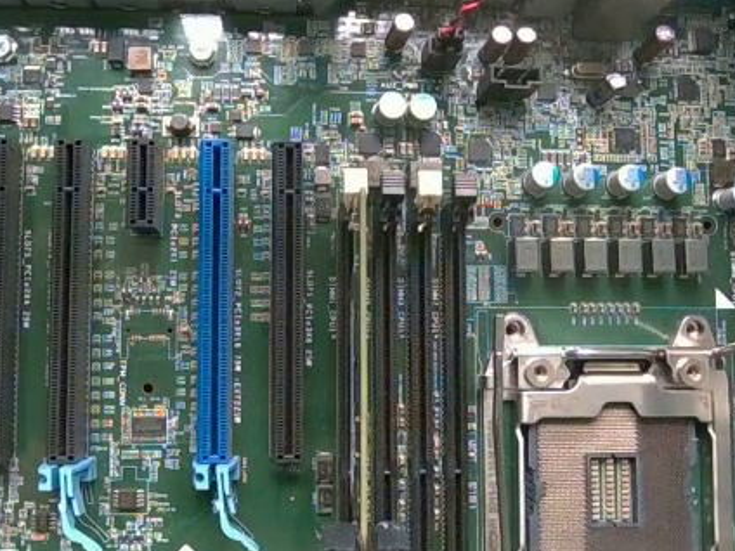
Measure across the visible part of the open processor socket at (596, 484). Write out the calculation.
Real size ≈ 6.7 cm
Endpoints: (511, 488), (731, 480)
Size in pixels = sqrt((731 - 511)^2 + (488 - 480)^2) = 220 px
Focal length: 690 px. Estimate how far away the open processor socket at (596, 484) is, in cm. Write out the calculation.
Distance = focal length * real size / size in pixels = 690 * 6.7 / 220 = 21.0 cm
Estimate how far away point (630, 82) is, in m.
0.21
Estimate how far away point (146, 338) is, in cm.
19.7
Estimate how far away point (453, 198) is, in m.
0.19
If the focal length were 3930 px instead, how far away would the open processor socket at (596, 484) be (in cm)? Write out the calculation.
Distance = focal length * real size / size in pixels = 3930 * 6.7 / 220 = 119.7 cm
